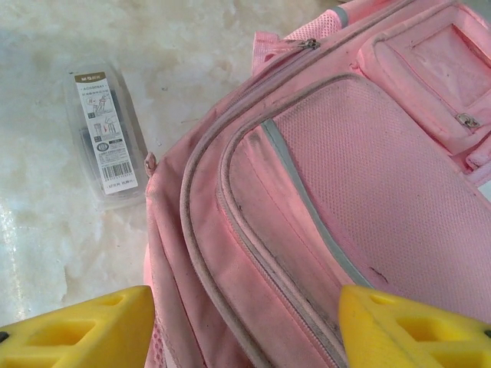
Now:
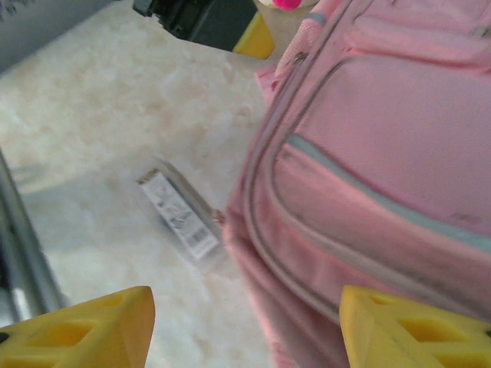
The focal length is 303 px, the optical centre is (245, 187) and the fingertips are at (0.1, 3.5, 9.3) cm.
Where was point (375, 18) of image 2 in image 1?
[393, 53]
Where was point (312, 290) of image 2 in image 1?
[216, 283]
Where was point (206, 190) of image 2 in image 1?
[149, 126]
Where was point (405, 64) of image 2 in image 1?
[398, 111]
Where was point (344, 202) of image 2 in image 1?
[285, 212]
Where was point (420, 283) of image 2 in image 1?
[321, 320]
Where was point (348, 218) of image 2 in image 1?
[283, 229]
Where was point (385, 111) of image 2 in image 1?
[362, 145]
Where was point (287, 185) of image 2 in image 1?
[240, 168]
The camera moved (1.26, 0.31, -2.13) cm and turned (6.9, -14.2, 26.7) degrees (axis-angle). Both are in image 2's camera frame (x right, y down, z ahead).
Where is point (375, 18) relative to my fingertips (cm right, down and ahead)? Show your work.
Match in image 1: (393, 53)
Lens distortion: small
Without the rotation = (393, 53) rotated by (-6.9, 14.2, -26.7) degrees = (405, 7)
Disparity in x = 405 - 375 = 30 px
Pixels from centre = 405 - 245 = 160 px
Depth = (focal length * move right - pixels from centre * move ahead) / disparity = (303 * 1.26 - 160 * (-2.13)) / 30 = (381.78 - (-340.8)) / 30 = 722.58 / 30 = 24.1 cm
Right of the camera: about 10.5 cm
Down from the camera: about -13.6 cm
From the fingertips = (right, down, depth) - fingertips = (10.5, -13.6, 24.1) - (0.1, 3.5, 9.3) = (10.4, -17.1, 14.8) cm
Would the fingertips close on that exact spot? no
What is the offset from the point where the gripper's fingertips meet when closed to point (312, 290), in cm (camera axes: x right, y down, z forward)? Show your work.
Match in image 1: (216, 283)
Lens distortion: small
Without the rotation = (216, 283) rotated by (-6.9, 14.2, -26.7) degrees = (348, 312)
Disparity in x = 348 - 312 = 36 px
Pixels from centre = 348 - 245 = 103 px
Depth = (focal length * move right - pixels from centre * move ahead) / disparity = (303 * 1.26 - 103 * (-2.13)) / 36 = (381.78 - (-219.39)) / 36 = 601.17 / 36 = 16.7 cm
Right of the camera = (x - centre x) * depth / focal length = (312 - 245) * 16.7 / 303 = 3.7 cm
Down from the camera = (y - centre y) * depth / focal length = (290 - 187) * 16.7 / 303 = 5.7 cm
From the fingertips = (right, down, depth) - fingertips = (3.7, 5.7, 16.7) - (0.1, 3.5, 9.3) = (3.6, 2.2, 7.4) cm
Would the fingertips close on that exact spot? no
